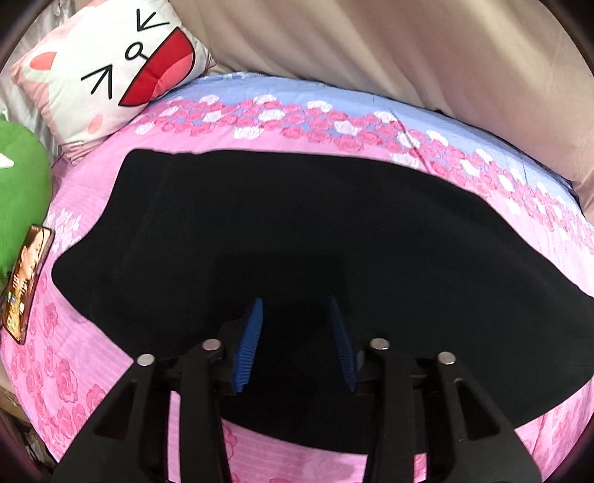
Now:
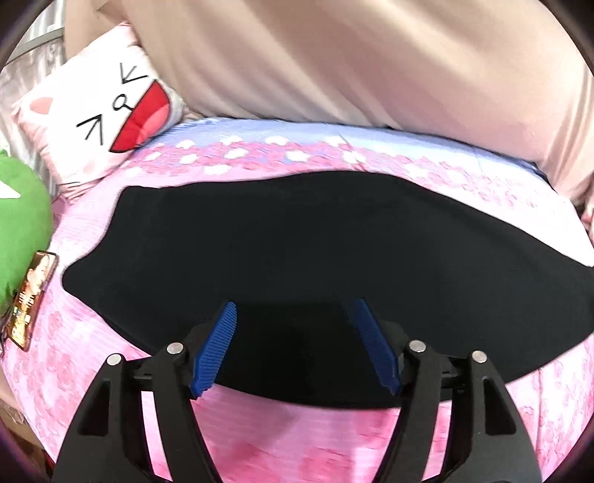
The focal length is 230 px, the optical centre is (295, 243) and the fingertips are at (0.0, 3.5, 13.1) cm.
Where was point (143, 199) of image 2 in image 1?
[155, 166]
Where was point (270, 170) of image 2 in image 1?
[314, 141]
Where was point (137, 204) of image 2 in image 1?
[147, 172]
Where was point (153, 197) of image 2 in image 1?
[166, 165]
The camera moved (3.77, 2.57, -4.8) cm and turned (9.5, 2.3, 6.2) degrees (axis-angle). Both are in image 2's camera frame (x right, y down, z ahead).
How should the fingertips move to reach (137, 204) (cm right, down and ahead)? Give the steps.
Same point in image 1: (147, 172)
Lens distortion: large, but it mostly cancels out here
With the camera's turn undone = (147, 172) rotated by (-9.5, -2.3, -6.2) degrees = (134, 227)
Parallax in y = 227 - 204 = 23 px
Pixels from centre = 227 - 243 = -16 px
Depth = (focal length · move down - pixels from centre · move ahead) / parallax = (230 · 2.57 - (-16) · (-4.8)) / 23 = (591.1 - 76.8) / 23 = 514.3 / 23 = 22.4 cm
Right of the camera ≈ -18.8 cm
Down from the camera ≈ -4.5 cm
From the fingertips = (right, down, depth) - fingertips = (-18.8, -4.5, 22.4) - (0.0, 3.5, 13.1) = (-18.8, -8.0, 9.3) cm
Between the fingers? no
